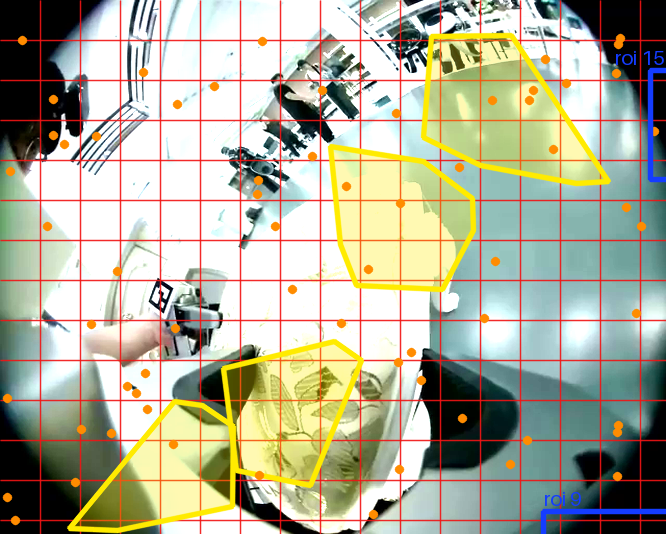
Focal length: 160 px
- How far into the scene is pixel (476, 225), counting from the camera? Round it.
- about 0.4m
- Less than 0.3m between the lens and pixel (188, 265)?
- no
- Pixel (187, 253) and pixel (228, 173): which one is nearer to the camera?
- pixel (187, 253)
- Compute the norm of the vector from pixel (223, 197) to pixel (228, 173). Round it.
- about 0.6m
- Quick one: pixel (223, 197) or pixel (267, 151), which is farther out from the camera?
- pixel (267, 151)
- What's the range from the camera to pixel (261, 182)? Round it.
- about 3.0m
